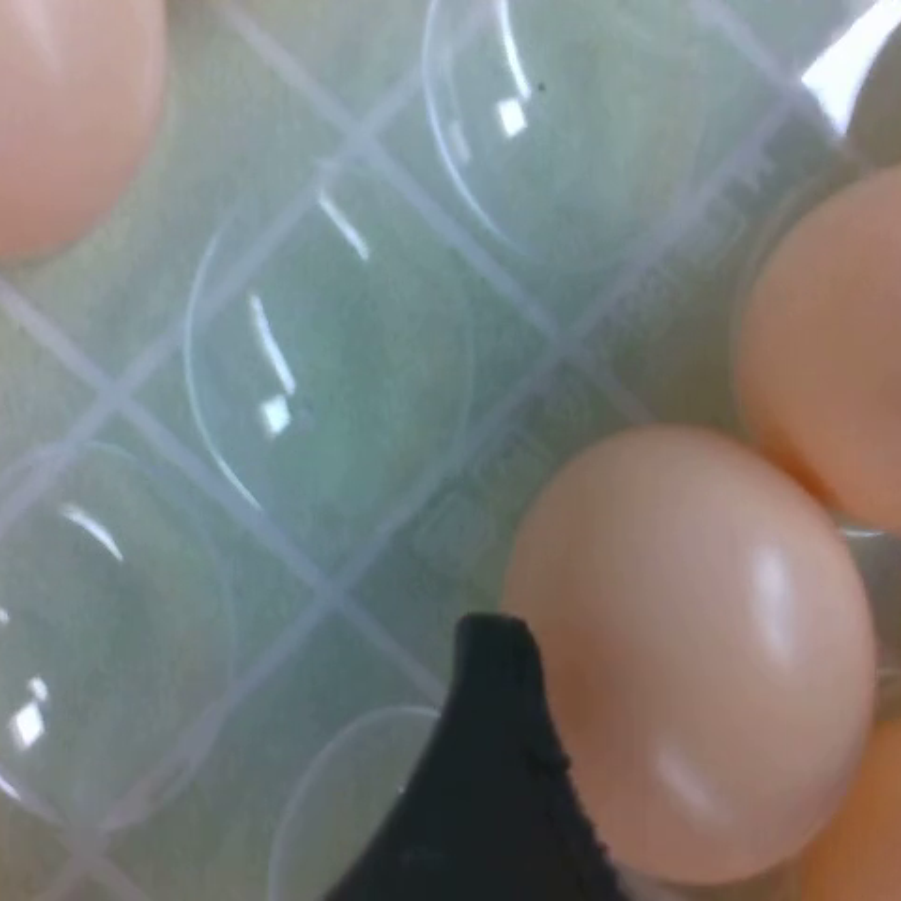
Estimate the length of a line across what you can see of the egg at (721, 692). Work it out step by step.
Physical span ~ 5.1 cm
Opposite edges: (618, 435), (788, 857)
Span in pixels = sqrt((788 - 618)**2 + (857 - 435)**2) = 455 px
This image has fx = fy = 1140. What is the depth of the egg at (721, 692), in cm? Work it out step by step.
Depth = focal length * physical span / span in pixels = 1140 * 5.1 / 455 = 12.8 cm
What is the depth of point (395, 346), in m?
0.157
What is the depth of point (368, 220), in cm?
15.6
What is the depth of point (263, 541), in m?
0.157
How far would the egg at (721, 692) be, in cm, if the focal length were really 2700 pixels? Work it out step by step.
Depth = focal length * physical span / span in pixels = 2700 * 5.1 / 455 = 30.3 cm
